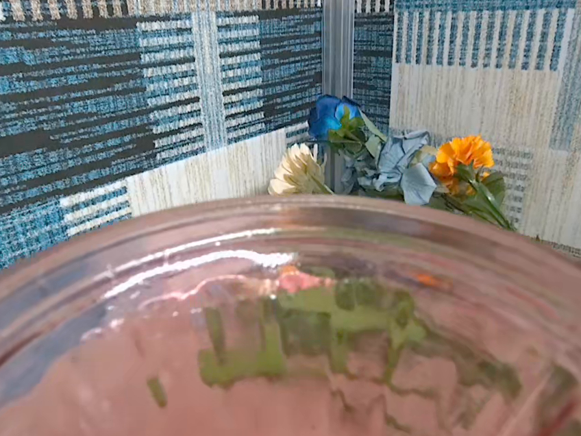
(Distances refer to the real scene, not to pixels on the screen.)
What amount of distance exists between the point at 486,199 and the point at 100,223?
0.394m

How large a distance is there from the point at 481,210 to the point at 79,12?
1.392 feet

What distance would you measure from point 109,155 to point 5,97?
0.334ft

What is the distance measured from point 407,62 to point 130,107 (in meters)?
0.373

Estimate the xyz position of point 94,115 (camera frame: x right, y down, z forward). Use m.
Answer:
(-0.187, -0.091, 0.444)

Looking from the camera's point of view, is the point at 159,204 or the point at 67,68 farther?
the point at 159,204

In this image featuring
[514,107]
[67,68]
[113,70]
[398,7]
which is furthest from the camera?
[398,7]

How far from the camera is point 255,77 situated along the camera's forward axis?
0.593 meters

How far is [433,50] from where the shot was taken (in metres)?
0.607

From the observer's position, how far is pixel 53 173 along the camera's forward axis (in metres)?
0.426

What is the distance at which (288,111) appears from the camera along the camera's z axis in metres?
0.654

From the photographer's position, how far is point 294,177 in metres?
0.524

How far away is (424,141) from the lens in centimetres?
47.0

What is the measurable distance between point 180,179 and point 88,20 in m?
0.176

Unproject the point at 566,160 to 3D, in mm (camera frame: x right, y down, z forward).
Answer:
(328, -63, 544)

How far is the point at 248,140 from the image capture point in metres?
0.605

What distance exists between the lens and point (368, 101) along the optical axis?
693mm

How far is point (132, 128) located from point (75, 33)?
95mm

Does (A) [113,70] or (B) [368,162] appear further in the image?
(B) [368,162]

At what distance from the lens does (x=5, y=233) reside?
0.403 meters

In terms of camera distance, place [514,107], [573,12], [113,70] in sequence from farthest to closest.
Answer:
[514,107] > [573,12] > [113,70]

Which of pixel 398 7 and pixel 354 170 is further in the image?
pixel 398 7

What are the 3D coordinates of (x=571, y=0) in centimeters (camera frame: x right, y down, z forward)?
(29.9, -21.7, 49.4)
